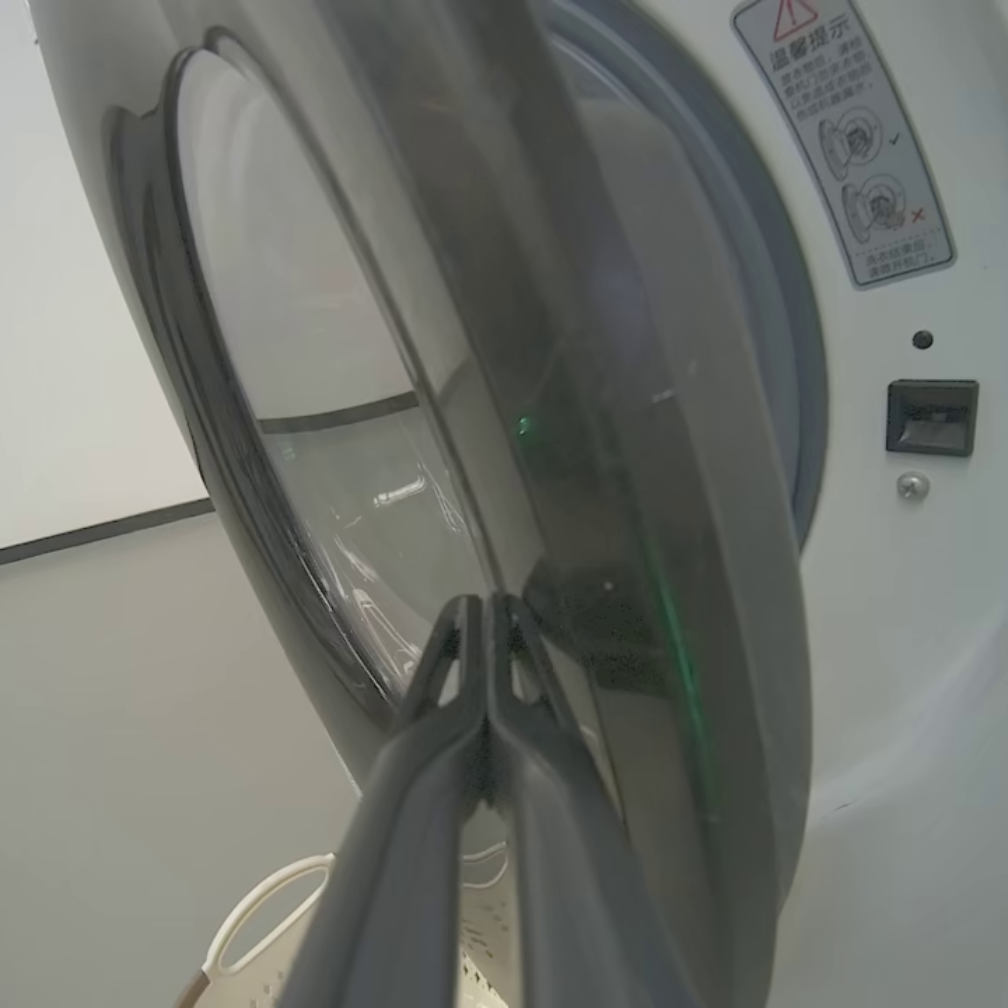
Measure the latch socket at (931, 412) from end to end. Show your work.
Real size ≈ 2.1 cm
Edge pixels: (930, 456), (932, 381)
Size in pixels = √((932 - 930)² + (456 - 381)²) = 75 px
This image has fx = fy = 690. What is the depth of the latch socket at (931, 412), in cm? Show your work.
Depth = focal length · real size / size in pixels = 690 · 2.1 / 75 = 19.3 cm
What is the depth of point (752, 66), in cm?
18.0
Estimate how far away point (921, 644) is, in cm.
21.4
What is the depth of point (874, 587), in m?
0.221
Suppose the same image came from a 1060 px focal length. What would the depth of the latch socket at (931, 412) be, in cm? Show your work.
Depth = focal length · real size / size in pixels = 1060 · 2.1 / 75 = 29.7 cm
